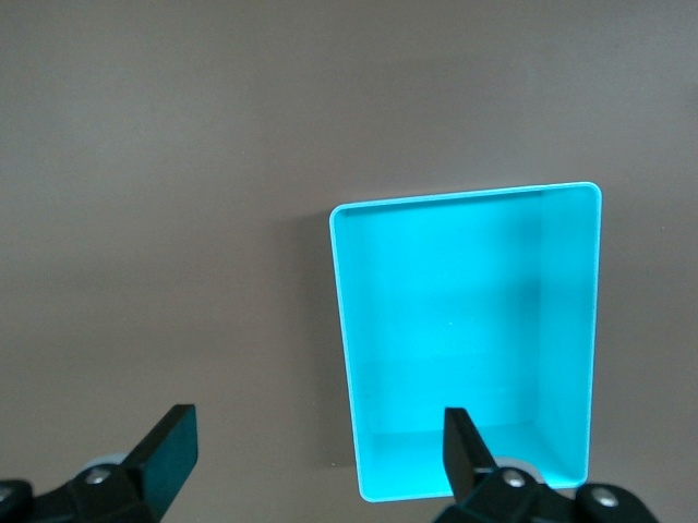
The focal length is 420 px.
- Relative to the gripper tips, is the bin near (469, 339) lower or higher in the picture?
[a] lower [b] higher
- b
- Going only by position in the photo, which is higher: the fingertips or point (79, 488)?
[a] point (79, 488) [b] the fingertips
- b
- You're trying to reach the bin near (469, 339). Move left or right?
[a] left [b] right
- b
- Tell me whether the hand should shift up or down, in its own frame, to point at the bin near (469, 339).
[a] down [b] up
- a
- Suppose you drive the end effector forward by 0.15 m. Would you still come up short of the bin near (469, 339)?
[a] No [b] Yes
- b
